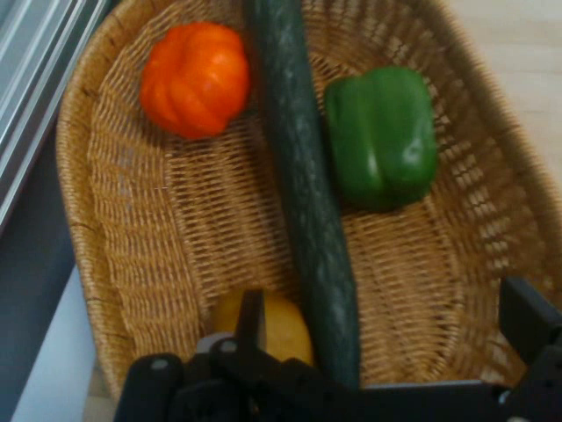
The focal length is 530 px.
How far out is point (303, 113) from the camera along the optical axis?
12.78 inches

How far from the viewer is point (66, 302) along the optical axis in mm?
370

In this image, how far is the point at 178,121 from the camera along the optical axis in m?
0.35

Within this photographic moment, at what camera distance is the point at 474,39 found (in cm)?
39.6

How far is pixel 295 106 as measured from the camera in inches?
12.76

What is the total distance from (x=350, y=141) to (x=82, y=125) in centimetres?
17.5

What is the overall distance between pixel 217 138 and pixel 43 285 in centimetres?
16.1

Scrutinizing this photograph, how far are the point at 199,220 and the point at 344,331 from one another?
0.431 ft

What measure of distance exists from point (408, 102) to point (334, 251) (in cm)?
9.9

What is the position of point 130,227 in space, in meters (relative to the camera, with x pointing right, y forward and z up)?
(-0.101, 0.355, -0.011)

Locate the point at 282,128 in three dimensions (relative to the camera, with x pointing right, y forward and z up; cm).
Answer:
(0.0, 32.5, 5.0)

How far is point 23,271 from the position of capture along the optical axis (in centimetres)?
38.3

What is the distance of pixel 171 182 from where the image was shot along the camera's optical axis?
378 mm

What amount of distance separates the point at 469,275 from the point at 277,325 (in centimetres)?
13.0

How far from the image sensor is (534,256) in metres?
0.30

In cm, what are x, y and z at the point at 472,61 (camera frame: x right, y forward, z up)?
(11.7, 32.7, 9.1)

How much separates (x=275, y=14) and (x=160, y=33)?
0.339 feet

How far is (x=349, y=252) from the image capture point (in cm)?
31.7
